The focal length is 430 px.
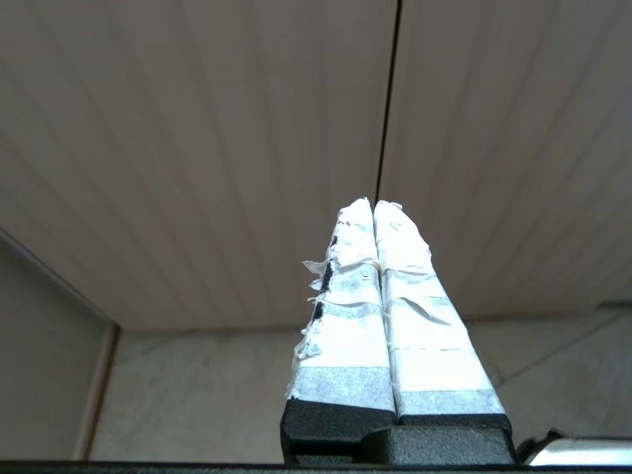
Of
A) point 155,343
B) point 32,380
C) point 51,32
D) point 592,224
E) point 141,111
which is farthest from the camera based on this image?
point 155,343

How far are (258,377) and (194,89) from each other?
0.56 metres

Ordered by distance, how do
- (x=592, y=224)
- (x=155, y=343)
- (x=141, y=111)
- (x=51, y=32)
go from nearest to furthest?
(x=51, y=32) → (x=141, y=111) → (x=592, y=224) → (x=155, y=343)

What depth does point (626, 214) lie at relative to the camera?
1.578 feet

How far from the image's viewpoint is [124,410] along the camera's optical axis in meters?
0.74

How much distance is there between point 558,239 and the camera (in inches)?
20.63

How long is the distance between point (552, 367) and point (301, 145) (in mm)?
648

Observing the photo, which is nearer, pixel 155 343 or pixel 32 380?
pixel 32 380

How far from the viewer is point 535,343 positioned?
76.6cm

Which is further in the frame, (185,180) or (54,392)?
(54,392)

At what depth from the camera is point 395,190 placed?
0.43 m

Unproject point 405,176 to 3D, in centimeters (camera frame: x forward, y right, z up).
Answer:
(41.4, 8.7, 5.9)

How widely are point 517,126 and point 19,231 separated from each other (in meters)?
0.53

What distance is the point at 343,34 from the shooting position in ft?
0.94

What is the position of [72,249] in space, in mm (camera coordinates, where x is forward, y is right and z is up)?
(524, -291, -15)

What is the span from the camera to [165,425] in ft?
2.36

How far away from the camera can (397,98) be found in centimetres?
33.3

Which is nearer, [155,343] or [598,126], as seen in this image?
[598,126]

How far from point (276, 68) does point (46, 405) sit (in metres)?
0.59

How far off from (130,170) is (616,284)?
699mm

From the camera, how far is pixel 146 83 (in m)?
0.32

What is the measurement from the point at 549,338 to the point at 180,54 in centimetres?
77.2

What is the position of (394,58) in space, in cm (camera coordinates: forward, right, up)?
(30.5, 5.6, 12.8)
